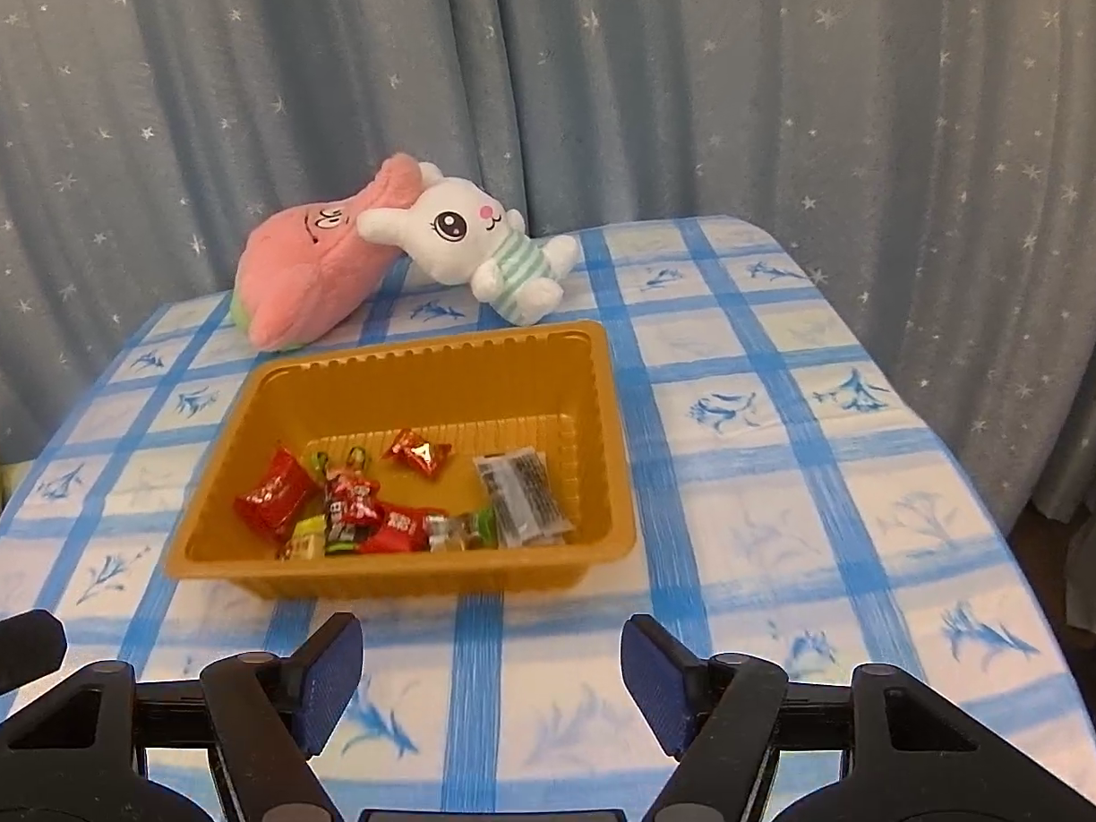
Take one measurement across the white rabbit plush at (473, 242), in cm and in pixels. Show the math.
True size ≈ 15.4 cm
Edge pixels: (408, 207), (563, 291)
Apparent size = √((563 − 408)² + (291 − 207)²) = 176 px
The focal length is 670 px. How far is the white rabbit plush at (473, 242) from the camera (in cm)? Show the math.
Depth = focal length × true size ÷ apparent size = 670 × 15.4 ÷ 176 = 58.6 cm
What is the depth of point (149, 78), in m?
0.66
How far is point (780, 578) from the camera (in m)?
0.36
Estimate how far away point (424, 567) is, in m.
0.34
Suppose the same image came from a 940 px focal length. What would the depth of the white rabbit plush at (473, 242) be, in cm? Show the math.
Depth = focal length × true size ÷ apparent size = 940 × 15.4 ÷ 176 = 82.2 cm
